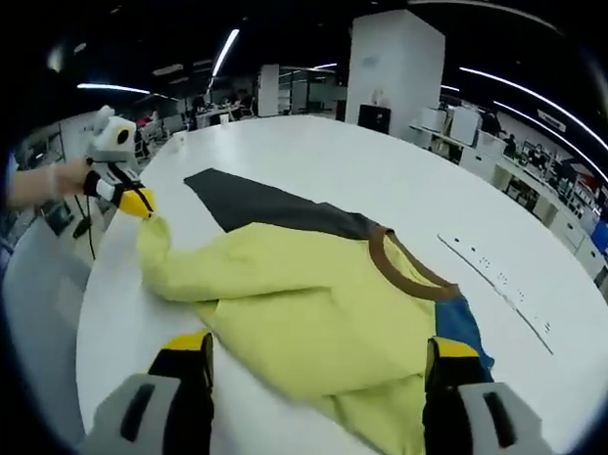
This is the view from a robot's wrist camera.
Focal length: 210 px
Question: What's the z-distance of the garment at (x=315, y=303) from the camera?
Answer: 0.170 m

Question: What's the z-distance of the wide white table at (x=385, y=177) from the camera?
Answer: 0.446 m

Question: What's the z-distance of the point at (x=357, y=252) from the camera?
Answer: 0.237 m

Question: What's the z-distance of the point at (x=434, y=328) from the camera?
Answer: 0.152 m

